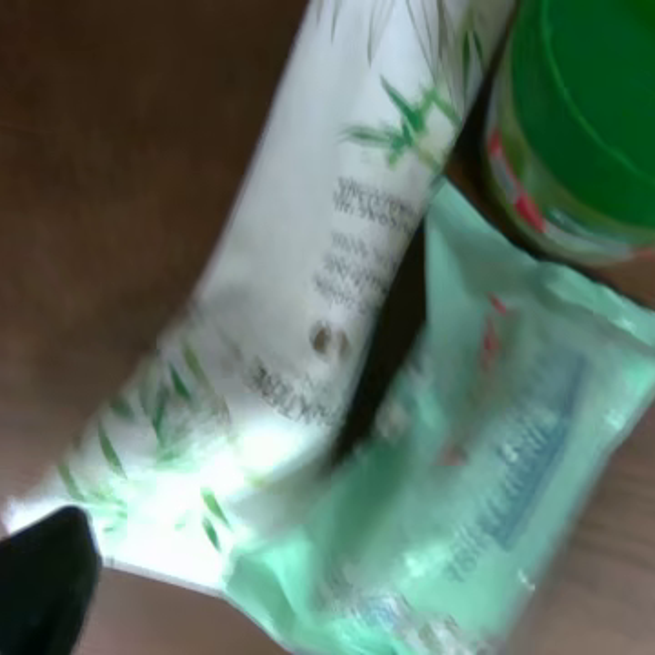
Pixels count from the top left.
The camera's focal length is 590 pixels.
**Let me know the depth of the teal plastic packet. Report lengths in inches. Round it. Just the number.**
5

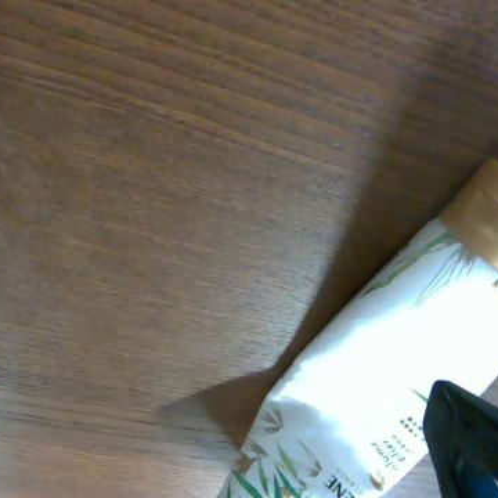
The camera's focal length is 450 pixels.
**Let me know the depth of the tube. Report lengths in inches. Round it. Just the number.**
6

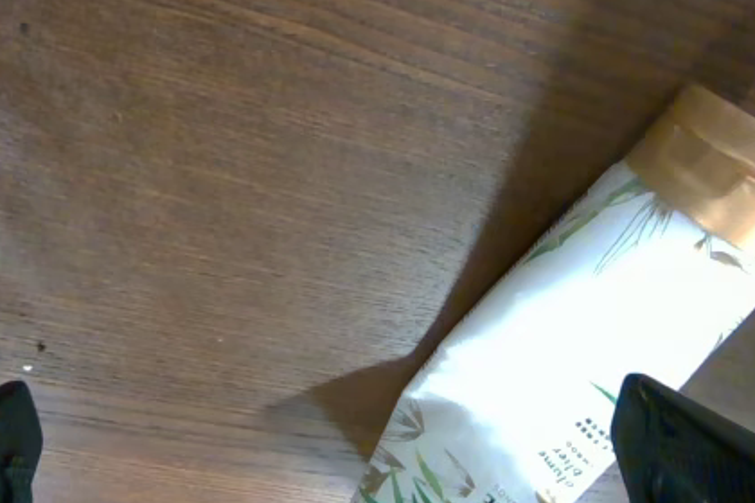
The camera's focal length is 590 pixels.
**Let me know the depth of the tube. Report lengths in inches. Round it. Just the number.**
6

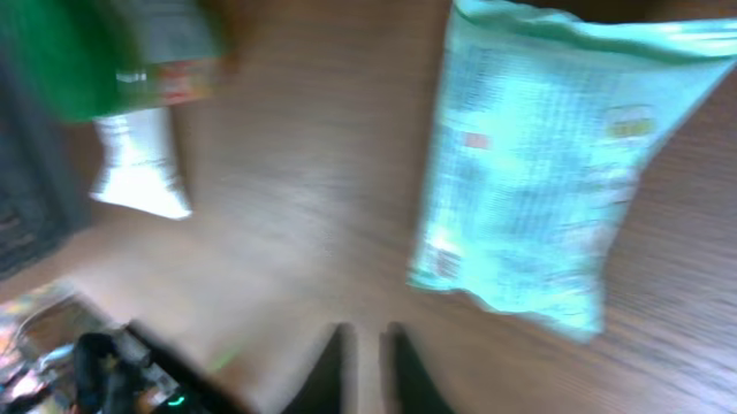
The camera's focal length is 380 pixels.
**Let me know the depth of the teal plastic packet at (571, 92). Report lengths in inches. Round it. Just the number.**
5

